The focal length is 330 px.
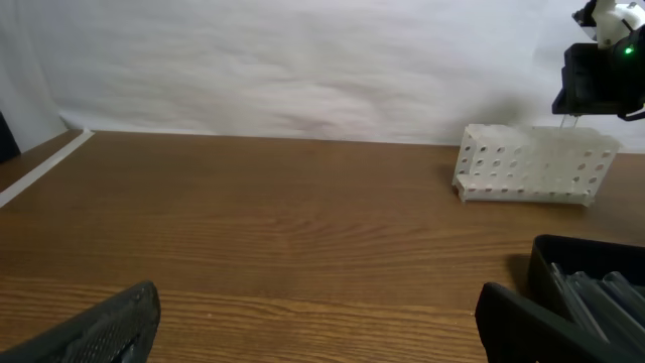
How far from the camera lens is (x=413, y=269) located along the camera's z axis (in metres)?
0.34

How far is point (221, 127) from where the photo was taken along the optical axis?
0.65 meters

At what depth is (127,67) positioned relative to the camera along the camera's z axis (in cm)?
60.2

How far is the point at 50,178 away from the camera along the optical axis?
19.63 inches

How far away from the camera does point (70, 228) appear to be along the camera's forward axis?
1.308ft

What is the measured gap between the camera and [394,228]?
1.323 feet

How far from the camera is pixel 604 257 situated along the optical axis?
0.33m

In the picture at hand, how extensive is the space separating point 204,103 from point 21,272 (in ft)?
1.27

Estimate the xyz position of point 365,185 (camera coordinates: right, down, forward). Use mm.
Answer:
(73, 4, 492)

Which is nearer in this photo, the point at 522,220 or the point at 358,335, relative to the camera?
the point at 358,335

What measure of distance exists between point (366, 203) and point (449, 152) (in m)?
0.24

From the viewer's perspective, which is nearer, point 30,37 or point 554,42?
point 554,42

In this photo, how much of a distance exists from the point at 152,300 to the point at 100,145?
63.3 centimetres

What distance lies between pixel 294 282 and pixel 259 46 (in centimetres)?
41.6

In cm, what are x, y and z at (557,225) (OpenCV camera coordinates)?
(30.8, 5.5, 41.2)

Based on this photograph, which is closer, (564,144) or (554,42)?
(564,144)

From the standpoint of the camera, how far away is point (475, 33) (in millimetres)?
525
